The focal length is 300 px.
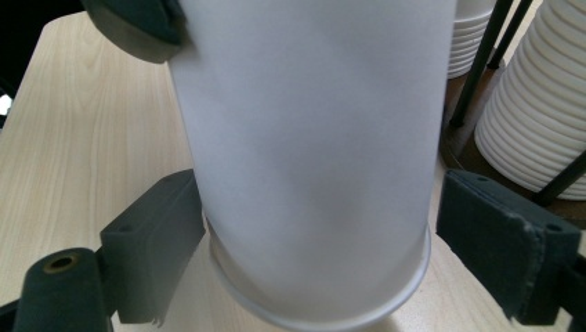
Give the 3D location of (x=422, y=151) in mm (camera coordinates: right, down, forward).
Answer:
(28, -3, 64)

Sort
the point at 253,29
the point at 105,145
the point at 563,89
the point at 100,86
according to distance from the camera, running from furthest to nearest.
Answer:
the point at 100,86 > the point at 105,145 > the point at 563,89 > the point at 253,29

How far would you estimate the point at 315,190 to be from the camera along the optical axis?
0.06 meters

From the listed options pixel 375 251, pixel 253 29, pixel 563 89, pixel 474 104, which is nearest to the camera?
pixel 253 29

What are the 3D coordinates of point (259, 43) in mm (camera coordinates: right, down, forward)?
(-5, -19, 47)

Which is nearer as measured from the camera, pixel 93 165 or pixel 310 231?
pixel 310 231

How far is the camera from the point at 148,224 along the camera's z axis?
0.215 ft

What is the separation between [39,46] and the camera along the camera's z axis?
34.9 centimetres

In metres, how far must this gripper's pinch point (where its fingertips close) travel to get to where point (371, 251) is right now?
0.04

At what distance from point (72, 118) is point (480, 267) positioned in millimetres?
307

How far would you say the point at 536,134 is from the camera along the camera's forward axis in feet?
0.46

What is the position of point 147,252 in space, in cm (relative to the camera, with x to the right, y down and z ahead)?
(-3.1, 1.8, 6.3)

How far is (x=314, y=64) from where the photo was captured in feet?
0.16

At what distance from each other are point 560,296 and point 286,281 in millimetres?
58

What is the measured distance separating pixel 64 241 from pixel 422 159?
0.686 ft

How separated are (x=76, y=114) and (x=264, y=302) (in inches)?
10.55

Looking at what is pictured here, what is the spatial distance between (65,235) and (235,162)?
7.11 inches

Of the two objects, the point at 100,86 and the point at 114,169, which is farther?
the point at 100,86

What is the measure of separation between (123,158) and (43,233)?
6.6 centimetres

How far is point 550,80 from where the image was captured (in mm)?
126

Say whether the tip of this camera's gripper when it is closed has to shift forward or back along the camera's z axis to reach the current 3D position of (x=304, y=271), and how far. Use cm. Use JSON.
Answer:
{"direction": "back", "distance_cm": 4.0}

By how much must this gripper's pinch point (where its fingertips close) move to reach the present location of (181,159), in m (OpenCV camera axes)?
(-0.088, -0.011, 0.102)

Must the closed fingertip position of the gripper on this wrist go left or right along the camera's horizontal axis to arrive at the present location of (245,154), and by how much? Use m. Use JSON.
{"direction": "left", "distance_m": 0.019}

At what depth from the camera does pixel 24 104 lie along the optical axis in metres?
0.28

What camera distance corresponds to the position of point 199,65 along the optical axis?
0.06 metres

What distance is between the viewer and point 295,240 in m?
0.07

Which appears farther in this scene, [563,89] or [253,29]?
[563,89]
